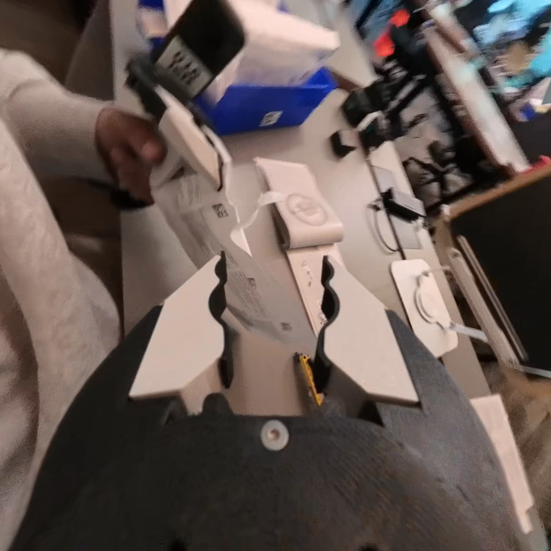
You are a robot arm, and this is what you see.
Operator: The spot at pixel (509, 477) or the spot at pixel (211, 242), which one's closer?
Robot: the spot at pixel (211, 242)
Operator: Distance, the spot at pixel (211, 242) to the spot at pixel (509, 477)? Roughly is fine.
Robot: 80cm
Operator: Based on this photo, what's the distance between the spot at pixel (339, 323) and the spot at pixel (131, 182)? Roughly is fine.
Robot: 22cm
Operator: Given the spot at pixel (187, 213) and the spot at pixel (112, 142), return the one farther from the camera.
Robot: the spot at pixel (112, 142)
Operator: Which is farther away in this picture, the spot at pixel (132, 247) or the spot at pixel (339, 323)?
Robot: the spot at pixel (132, 247)
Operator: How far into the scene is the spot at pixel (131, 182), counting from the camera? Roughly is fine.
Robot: 21cm
